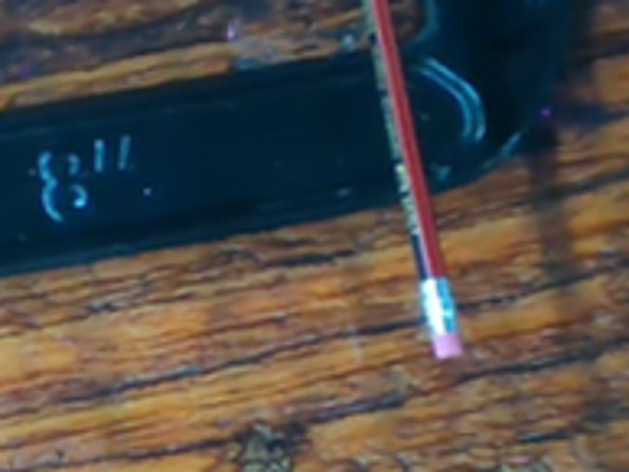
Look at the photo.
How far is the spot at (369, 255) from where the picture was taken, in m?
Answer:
0.438m
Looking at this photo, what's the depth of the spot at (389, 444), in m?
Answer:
0.430m
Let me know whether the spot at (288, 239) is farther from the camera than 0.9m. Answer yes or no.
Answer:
No
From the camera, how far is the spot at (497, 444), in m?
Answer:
0.435m
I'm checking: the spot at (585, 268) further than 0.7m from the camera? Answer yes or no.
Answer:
No
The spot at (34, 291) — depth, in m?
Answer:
0.422m
